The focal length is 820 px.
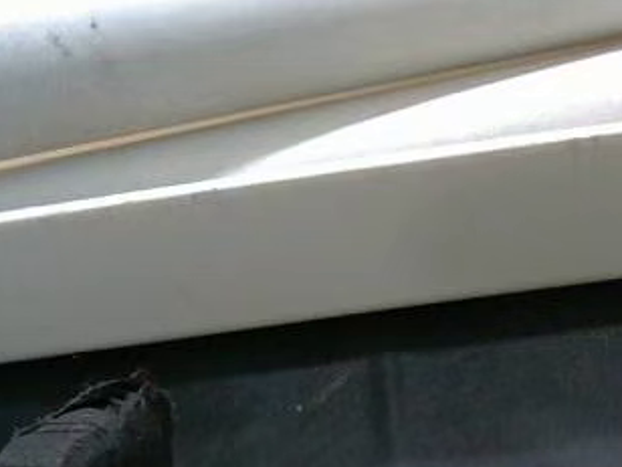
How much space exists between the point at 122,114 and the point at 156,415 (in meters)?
0.074

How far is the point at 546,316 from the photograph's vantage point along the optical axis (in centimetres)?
17.3

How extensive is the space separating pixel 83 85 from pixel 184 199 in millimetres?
28

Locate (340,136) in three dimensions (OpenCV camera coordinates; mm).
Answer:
(6, -18, 155)

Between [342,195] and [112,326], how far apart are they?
5.5 cm

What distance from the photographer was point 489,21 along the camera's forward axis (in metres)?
0.154

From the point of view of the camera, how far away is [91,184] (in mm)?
157

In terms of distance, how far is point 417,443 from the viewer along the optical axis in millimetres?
153

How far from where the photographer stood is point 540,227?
5.88 inches

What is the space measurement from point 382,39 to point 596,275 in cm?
6.1

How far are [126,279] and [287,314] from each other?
0.032m

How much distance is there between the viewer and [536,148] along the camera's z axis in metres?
0.142

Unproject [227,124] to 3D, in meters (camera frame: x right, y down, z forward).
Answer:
(-0.016, -0.020, 0.159)

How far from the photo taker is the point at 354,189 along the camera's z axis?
0.148m

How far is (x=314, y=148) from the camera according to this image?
15.4 centimetres

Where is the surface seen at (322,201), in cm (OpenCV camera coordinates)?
(0.2, -0.6, 15.0)

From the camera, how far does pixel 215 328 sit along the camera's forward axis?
0.546 feet
